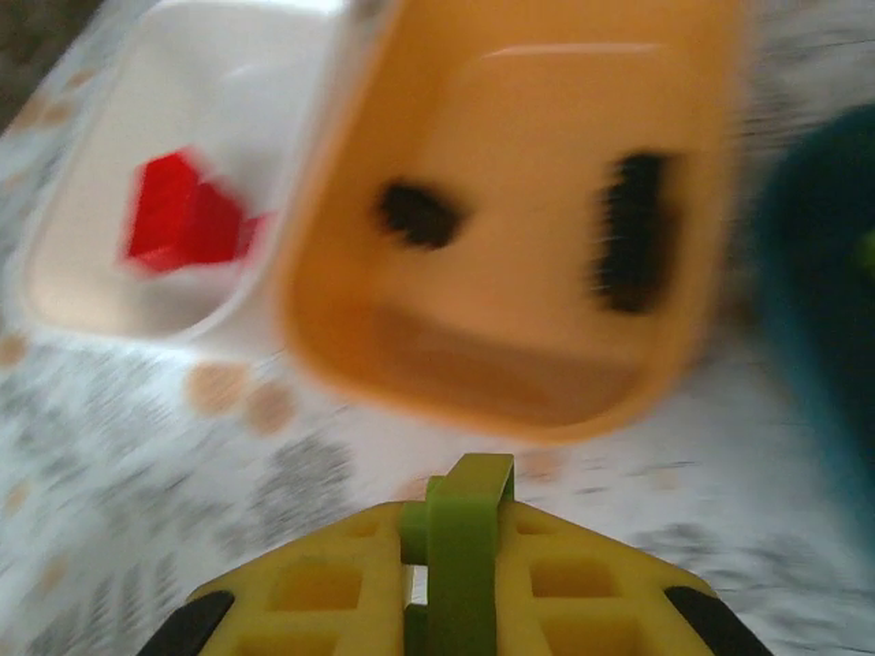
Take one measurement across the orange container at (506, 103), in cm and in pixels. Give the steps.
True size ≈ 16.7 cm
Edges: (305, 192), (724, 227)
Size in the image = sqrt((724 - 305)^2 + (227 - 192)^2) = 420 px
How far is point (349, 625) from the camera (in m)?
0.057
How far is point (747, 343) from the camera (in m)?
0.222
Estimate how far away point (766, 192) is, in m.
0.176
